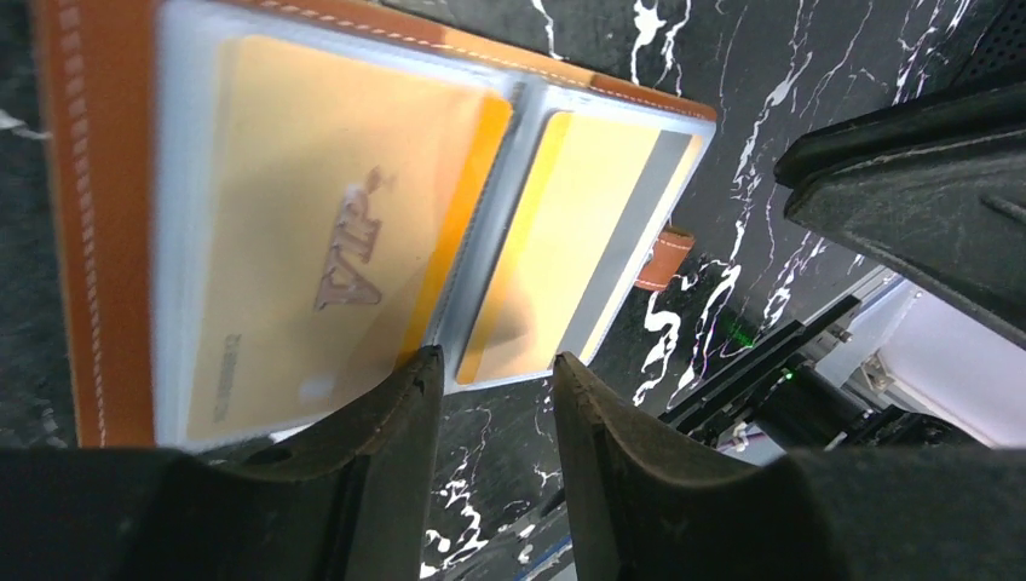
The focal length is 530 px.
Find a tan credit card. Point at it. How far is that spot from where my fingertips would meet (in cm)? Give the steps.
Where the fingertips would meet: pixel (495, 358), depth ~ 14.9 cm
Tan credit card: pixel (357, 142), depth ~ 9.5 cm
Forward = object depth - fingertip depth = 9.5 - 14.9 = -5.4 cm
Right of the fingertips ~ -2.4 cm
Down from the fingertips ~ -4.6 cm
Total distance = sqrt(forward**2 + right**2 + down**2) = sqrt((-5.4)**2 + (-2.4)**2 + (-4.6)**2) = 7.5 cm
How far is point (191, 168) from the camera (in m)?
0.083
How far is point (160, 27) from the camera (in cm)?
7.2
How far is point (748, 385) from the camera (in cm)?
38.0
